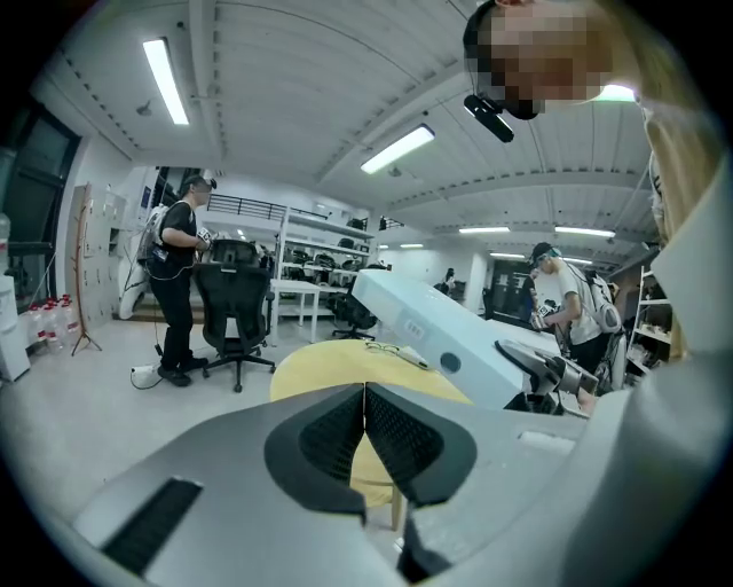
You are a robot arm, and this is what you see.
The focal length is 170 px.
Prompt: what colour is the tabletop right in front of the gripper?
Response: the tabletop is yellow.

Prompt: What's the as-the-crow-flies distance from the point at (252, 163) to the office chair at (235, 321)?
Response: 3.17 m

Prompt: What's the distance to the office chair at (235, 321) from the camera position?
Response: 1.03 m

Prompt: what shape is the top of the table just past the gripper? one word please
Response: round

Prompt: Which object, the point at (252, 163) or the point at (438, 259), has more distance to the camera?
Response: the point at (438, 259)

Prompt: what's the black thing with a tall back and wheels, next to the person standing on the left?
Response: it's an office chair.

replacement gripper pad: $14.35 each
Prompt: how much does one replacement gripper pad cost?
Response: one replacement gripper pad costs $14.35.

